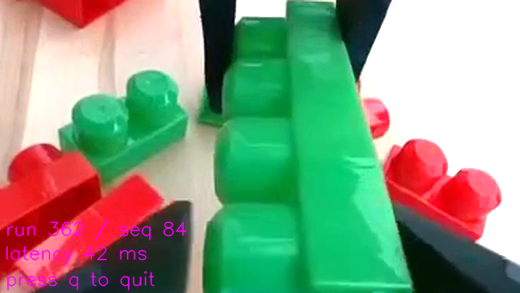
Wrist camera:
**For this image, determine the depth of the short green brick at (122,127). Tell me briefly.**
About 22.0 centimeters.

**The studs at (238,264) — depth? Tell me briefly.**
About 8.4 centimeters from the camera.

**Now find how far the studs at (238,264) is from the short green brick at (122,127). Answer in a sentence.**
The distance is about 15.3 centimeters.

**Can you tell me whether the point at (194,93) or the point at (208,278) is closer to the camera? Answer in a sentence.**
The nearer one is the point at (208,278).

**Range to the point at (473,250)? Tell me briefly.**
8.0 centimeters or so.

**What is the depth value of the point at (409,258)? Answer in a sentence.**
It's 8.9 centimeters away.

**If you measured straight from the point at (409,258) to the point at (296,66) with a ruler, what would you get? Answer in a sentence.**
It's about 6.3 centimeters.

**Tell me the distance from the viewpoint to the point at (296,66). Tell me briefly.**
About 13.1 centimeters.

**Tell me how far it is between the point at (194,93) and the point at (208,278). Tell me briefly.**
~21.3 centimeters

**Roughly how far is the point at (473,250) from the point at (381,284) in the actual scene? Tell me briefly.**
1.7 centimeters

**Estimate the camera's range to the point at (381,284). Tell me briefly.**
About 7.9 centimeters from the camera.

